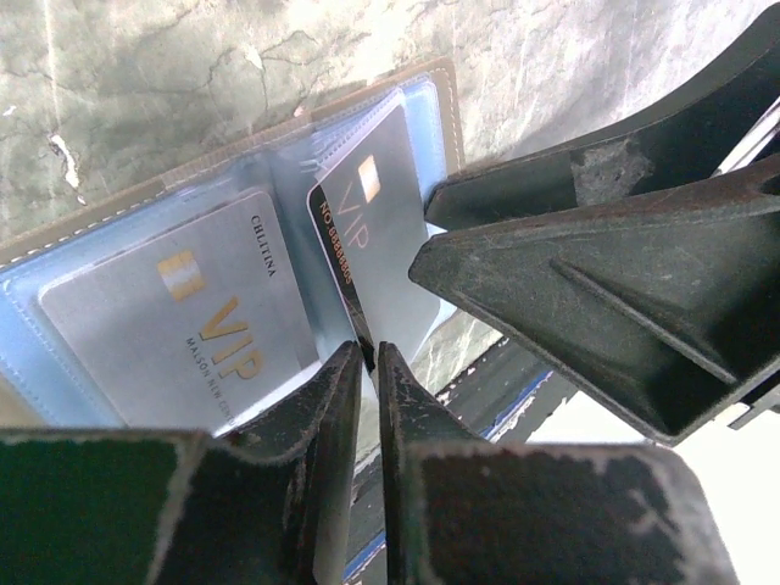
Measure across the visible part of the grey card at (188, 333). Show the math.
Actual size ≈ 5.7 cm
Edge pixels: (92, 377), (297, 285)
Size in the image = √((297 - 92)² + (377 - 285)²) = 225 px
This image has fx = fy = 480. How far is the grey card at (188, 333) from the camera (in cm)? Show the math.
Depth = focal length · actual size / size in the image = 480 · 5.7 / 225 = 12.2 cm
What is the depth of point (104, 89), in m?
0.097
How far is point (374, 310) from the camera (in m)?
0.157
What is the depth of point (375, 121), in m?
0.135
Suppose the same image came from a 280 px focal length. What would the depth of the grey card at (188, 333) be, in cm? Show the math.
Depth = focal length · actual size / size in the image = 280 · 5.7 / 225 = 7.1 cm
